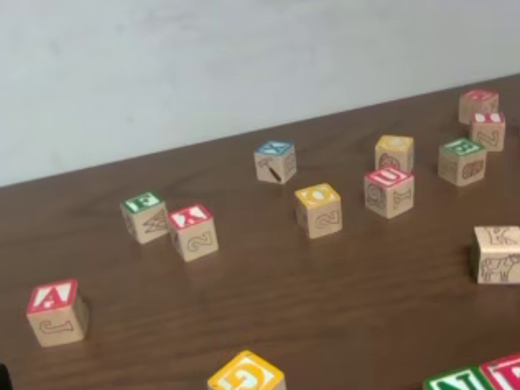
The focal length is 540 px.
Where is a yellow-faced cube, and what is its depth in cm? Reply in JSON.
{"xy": [320, 211], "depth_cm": 42.2}
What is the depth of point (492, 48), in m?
0.678
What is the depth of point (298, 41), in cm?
60.7
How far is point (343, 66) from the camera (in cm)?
63.6
